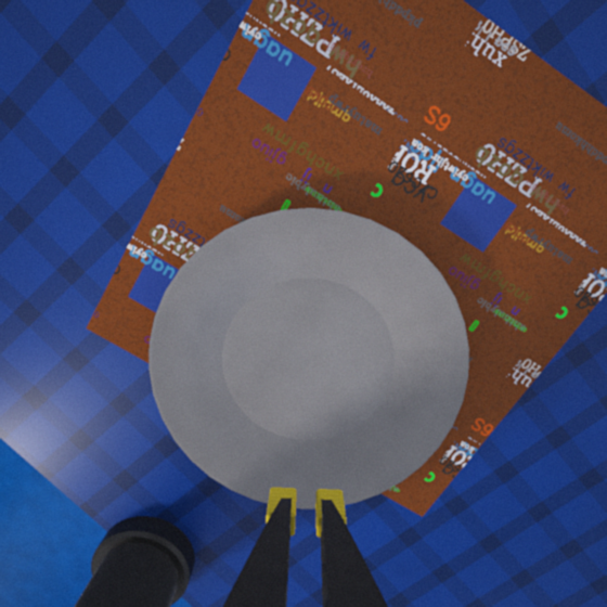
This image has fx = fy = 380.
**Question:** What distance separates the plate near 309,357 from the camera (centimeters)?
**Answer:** 31.0 centimeters

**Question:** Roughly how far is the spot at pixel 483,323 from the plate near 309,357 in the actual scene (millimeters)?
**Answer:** 144 millimeters

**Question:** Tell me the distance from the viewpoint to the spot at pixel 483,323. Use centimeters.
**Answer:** 30.5 centimeters

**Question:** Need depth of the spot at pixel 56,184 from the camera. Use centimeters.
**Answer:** 28.7 centimeters

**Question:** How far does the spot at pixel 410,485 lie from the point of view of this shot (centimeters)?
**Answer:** 33.9 centimeters

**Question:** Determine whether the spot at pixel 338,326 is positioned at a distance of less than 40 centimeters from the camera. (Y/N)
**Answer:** Y

